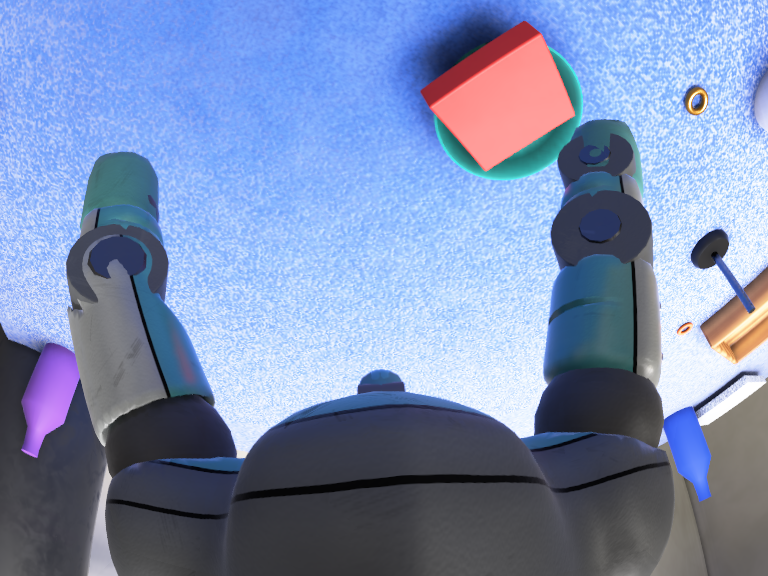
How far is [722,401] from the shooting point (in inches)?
32.27

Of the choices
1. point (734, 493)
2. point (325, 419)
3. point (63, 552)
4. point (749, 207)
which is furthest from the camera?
point (734, 493)

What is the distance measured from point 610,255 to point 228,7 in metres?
0.29

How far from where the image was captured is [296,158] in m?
0.32

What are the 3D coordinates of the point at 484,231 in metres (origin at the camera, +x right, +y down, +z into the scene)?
(0.104, -0.058, 0.388)

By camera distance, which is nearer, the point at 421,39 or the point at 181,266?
the point at 421,39

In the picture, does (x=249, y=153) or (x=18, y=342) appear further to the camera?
(x=18, y=342)

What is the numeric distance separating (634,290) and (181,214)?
39.0 cm

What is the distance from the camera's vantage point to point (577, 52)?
0.811 ft

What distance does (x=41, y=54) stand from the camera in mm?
200

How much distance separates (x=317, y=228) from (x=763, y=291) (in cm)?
73.7

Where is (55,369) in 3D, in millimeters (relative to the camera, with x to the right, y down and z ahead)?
(-567, 141, 489)

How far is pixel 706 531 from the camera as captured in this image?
1.84m

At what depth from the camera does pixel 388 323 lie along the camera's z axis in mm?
494

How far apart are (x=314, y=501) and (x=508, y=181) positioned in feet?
1.18

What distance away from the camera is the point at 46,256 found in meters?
0.37

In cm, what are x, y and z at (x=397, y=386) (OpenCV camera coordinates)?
(0.6, 4.3, 16.6)

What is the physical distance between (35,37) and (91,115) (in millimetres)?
101

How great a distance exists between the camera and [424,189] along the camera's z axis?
0.35 metres

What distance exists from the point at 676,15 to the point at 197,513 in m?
0.42

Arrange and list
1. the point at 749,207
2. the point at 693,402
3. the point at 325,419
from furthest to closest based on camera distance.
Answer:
1. the point at 693,402
2. the point at 749,207
3. the point at 325,419

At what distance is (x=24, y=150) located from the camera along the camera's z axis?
263mm

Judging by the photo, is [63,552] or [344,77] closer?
[344,77]
